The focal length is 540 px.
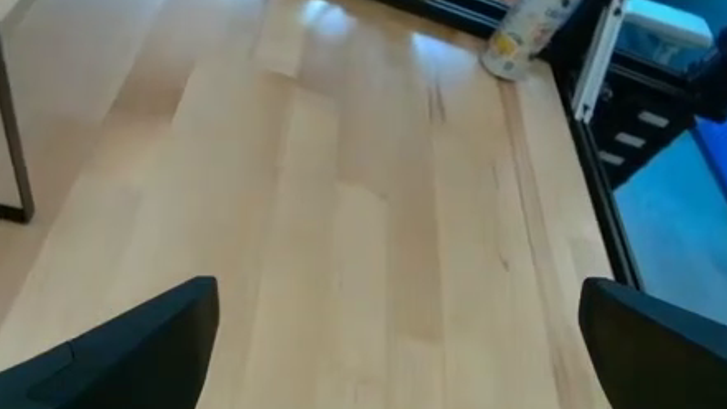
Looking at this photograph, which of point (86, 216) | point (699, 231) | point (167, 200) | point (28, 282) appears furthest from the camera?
point (699, 231)

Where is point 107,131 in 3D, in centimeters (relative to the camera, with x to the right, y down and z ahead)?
(-19.5, -5.6, 40.0)

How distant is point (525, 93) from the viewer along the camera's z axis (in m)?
0.647

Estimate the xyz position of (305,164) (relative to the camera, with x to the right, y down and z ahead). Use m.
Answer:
(-0.049, -0.034, 0.453)

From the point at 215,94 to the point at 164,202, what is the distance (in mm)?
125

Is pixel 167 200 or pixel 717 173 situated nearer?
pixel 167 200

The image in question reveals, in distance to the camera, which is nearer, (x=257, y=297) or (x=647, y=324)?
(x=647, y=324)

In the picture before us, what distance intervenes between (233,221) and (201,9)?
25.4 centimetres

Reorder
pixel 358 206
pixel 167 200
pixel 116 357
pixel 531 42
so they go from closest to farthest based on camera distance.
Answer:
pixel 116 357
pixel 167 200
pixel 358 206
pixel 531 42

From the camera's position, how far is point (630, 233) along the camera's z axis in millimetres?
1945

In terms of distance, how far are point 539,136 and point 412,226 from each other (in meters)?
0.238

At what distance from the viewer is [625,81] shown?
0.731 meters

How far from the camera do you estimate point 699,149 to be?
8.316 ft

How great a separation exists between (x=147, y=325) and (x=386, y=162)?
41.7 centimetres

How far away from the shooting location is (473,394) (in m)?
0.380

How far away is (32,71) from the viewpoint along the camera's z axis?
408mm

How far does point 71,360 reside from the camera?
68 millimetres

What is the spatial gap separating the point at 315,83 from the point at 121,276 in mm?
268

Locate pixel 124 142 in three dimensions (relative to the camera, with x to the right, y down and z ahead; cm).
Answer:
(-18.2, -4.7, 40.0)

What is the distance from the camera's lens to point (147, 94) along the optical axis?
43.6 centimetres

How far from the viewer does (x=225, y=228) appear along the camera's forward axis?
1.269 feet

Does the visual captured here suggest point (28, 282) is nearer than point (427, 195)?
Yes

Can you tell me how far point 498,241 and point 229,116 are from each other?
0.260 m
